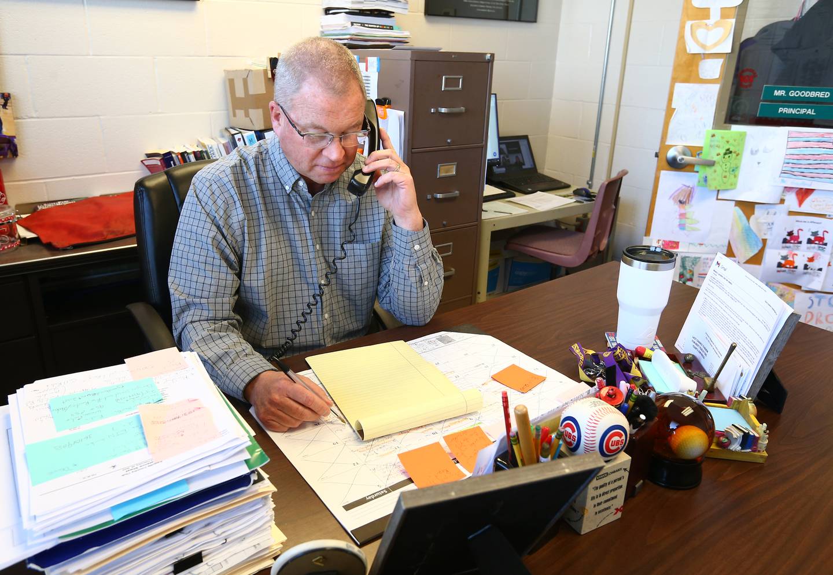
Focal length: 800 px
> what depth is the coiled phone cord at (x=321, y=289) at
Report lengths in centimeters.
148.7 cm
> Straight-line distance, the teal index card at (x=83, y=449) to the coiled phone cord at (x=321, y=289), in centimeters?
71.2 cm
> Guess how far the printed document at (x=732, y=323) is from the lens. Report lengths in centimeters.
122.7 cm
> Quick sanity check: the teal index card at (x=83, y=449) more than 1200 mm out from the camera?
No
